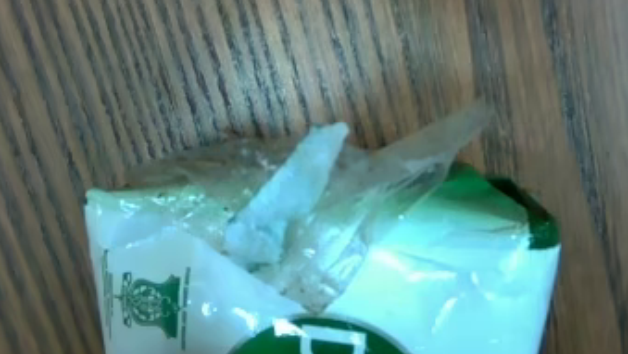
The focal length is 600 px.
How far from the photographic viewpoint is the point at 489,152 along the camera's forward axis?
0.287 feet

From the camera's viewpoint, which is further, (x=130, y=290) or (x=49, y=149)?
(x=49, y=149)

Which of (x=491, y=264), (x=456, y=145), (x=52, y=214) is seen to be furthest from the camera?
(x=52, y=214)

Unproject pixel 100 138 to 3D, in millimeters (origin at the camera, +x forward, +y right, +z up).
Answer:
(98, -35, 6)

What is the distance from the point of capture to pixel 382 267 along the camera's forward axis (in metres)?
0.061

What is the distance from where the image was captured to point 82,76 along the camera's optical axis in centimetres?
9.6

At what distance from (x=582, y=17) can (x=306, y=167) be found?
1.76 inches

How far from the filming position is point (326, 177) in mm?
67

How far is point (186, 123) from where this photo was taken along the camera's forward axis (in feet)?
0.310

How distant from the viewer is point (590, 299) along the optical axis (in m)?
0.089

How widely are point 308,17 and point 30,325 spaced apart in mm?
74

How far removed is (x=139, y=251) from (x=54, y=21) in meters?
0.050

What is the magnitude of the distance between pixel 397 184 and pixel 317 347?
1.9 centimetres

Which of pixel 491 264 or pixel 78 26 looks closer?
pixel 491 264

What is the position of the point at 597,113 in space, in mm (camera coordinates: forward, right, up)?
(84, 39, 9)

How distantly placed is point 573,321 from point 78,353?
3.34 inches

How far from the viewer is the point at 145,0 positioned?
9.2 cm

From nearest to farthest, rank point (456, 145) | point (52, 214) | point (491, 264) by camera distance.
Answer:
point (491, 264) → point (456, 145) → point (52, 214)

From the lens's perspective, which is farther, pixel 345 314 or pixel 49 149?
pixel 49 149

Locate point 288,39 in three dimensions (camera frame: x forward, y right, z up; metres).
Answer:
(0.089, -0.004, 0.020)

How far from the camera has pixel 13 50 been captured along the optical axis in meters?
0.097

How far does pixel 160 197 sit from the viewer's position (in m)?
0.064
